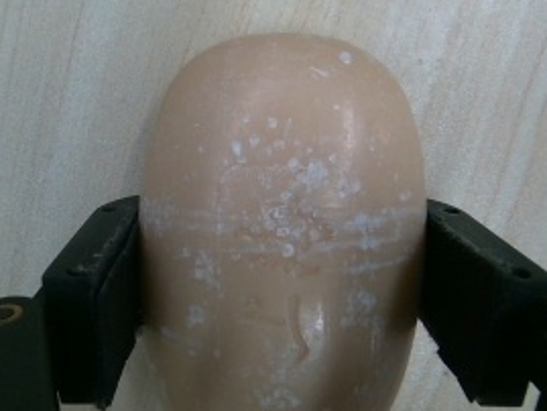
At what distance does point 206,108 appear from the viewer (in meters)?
0.074

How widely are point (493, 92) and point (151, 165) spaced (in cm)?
8.0

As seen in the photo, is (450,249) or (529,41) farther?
(529,41)

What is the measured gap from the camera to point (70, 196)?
103 millimetres

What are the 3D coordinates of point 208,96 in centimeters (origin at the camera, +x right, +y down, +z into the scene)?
(-1.1, -1.9, 7.4)

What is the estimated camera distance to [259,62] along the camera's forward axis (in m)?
0.075

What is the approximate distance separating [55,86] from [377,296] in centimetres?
8.3

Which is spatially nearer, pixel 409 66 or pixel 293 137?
pixel 293 137

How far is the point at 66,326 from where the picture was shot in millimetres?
65

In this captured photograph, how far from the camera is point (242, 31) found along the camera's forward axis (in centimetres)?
9.9

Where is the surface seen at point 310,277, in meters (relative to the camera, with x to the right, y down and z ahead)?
(0.006, 0.012, 0.072)

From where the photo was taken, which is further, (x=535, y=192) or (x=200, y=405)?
(x=535, y=192)

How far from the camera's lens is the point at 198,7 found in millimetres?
98

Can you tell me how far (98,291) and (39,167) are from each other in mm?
51

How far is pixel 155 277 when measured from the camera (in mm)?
79

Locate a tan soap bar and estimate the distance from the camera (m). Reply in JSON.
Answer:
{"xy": [283, 230], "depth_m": 0.072}

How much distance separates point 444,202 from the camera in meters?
0.110

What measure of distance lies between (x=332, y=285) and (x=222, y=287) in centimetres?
1.8
